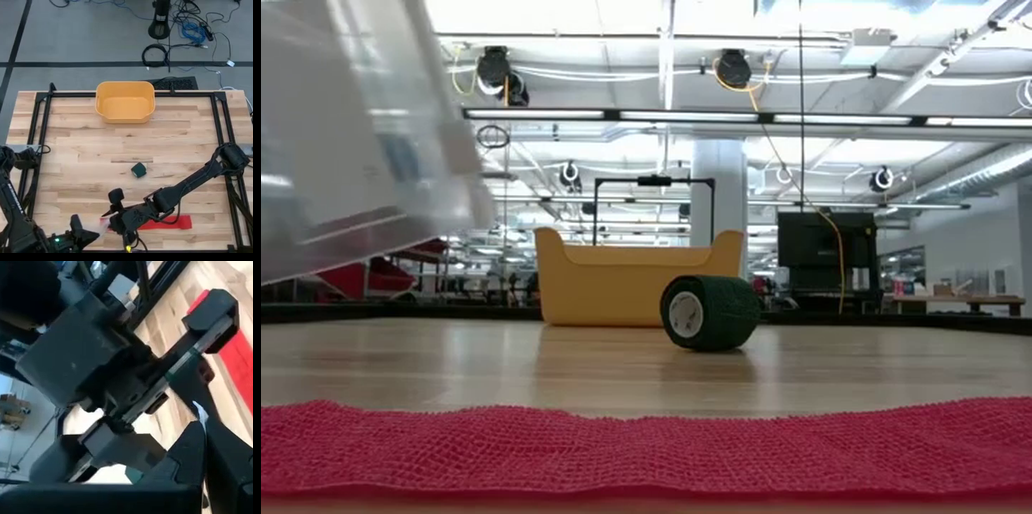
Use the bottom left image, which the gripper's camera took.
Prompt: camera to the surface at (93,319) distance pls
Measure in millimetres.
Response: about 152 mm

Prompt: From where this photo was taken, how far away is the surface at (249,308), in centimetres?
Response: about 39.1 cm

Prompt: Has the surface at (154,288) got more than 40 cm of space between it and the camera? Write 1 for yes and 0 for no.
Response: 1

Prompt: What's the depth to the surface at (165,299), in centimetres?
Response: about 62.7 cm

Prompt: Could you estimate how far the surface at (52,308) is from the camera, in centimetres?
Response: about 19.5 cm

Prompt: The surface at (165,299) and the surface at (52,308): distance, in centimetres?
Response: about 47.9 cm

